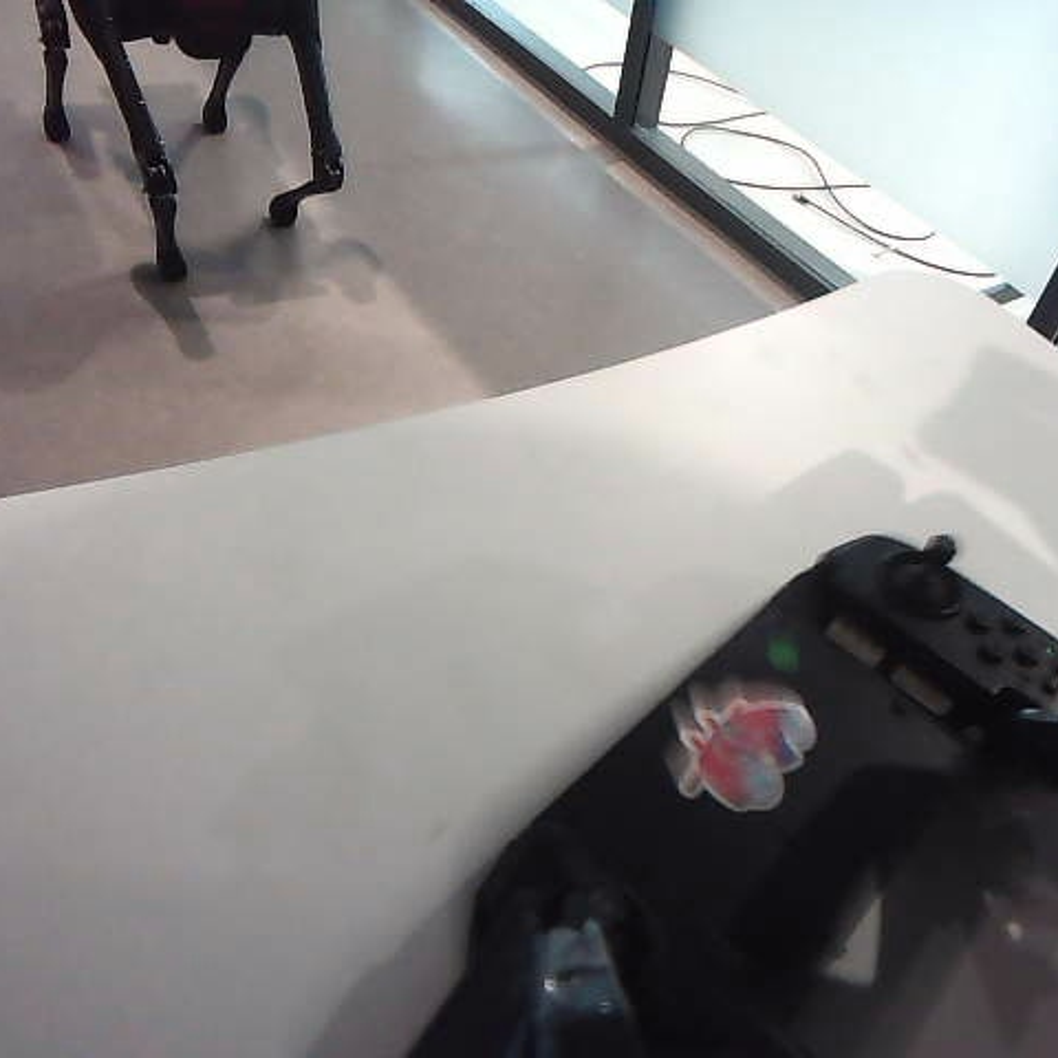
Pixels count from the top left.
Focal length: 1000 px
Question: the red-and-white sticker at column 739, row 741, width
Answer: 43 millimeters

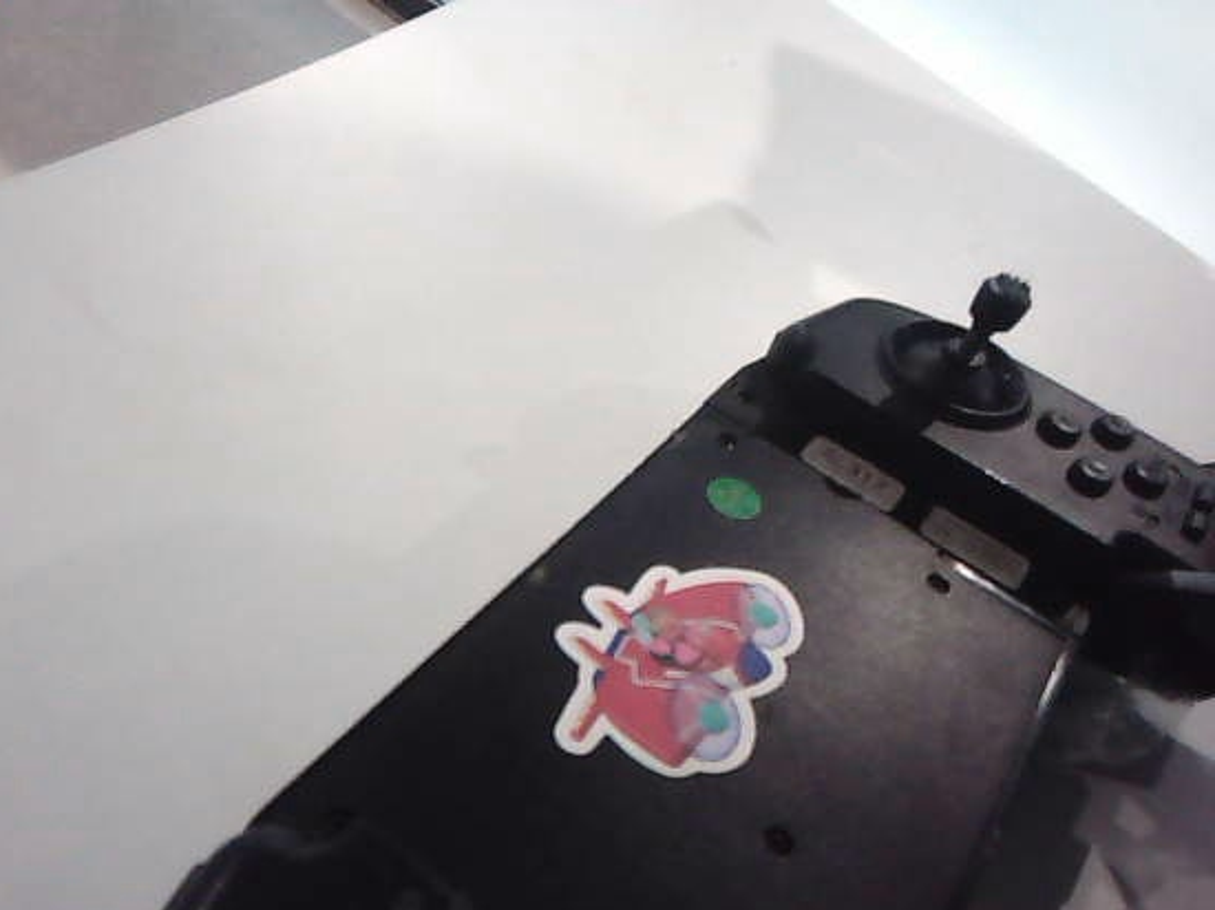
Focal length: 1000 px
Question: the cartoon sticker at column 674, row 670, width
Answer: 34 millimeters

